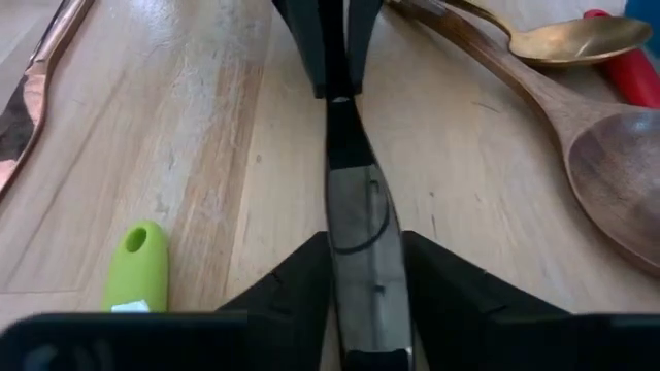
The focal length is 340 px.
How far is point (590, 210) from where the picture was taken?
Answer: 0.110 m.
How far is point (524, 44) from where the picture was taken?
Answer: 0.154 m.
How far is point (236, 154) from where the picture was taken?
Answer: 0.132 m.
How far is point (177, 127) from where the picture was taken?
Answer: 0.139 m.
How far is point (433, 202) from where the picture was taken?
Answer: 0.121 m.
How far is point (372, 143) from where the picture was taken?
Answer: 0.135 m.
